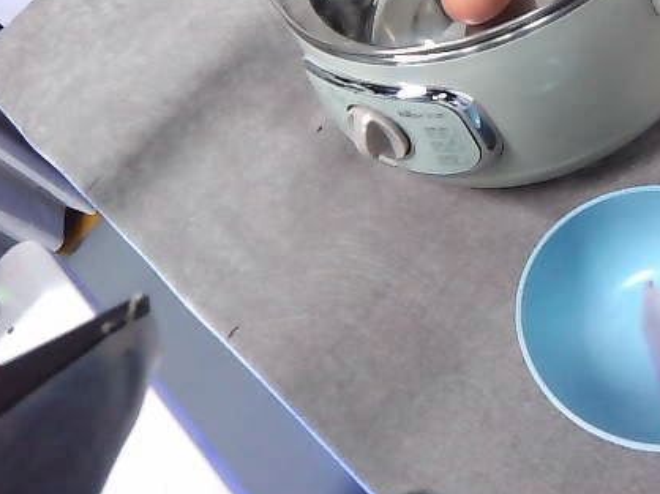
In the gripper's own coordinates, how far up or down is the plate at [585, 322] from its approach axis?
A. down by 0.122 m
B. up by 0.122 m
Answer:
A.
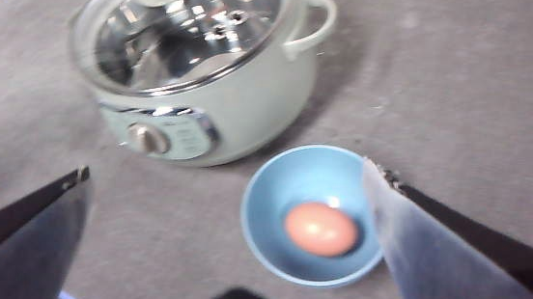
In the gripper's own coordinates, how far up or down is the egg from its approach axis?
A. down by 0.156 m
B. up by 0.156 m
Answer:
A.
